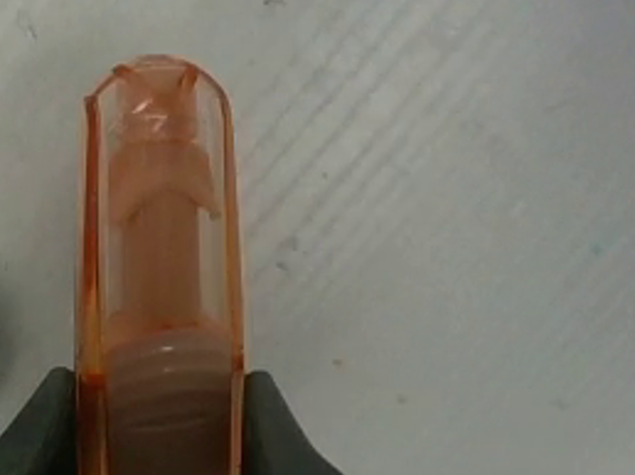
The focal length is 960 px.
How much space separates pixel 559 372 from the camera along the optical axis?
0.193 m

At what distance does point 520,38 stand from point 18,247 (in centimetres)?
9.7

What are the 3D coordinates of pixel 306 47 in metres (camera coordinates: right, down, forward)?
(-0.002, -0.033, 0.169)

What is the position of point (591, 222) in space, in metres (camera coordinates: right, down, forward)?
(0.051, -0.003, 0.187)

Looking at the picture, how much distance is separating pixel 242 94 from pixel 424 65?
0.108 ft

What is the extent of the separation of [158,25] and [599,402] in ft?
0.369

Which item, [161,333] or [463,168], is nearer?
[161,333]

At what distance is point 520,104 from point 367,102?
2.8 centimetres

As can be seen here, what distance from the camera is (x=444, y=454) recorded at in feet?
0.628

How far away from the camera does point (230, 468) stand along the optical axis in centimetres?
13.5

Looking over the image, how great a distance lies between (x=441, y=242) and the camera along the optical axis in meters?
0.182

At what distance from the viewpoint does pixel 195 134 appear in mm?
133

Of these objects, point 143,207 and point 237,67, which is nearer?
point 143,207

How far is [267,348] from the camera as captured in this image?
17.9 centimetres

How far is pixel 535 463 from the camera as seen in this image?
0.196 m

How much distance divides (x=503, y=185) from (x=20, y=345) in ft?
0.306

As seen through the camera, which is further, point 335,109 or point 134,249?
point 335,109

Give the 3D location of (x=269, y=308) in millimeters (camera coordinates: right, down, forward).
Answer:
(-9, 13, 178)

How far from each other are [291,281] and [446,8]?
55 mm

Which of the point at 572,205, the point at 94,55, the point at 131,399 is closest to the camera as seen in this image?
the point at 131,399

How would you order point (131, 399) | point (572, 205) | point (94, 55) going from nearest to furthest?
1. point (131, 399)
2. point (94, 55)
3. point (572, 205)

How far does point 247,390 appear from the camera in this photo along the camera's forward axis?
0.134 m

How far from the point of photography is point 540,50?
17.8cm
